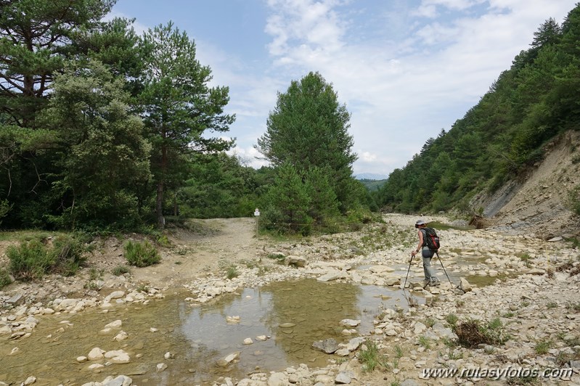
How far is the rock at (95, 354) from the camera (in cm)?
682.8
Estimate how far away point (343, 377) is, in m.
5.371
